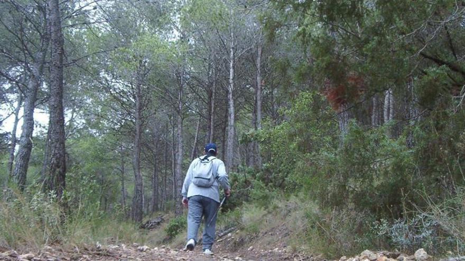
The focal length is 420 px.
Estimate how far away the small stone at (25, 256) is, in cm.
383.6
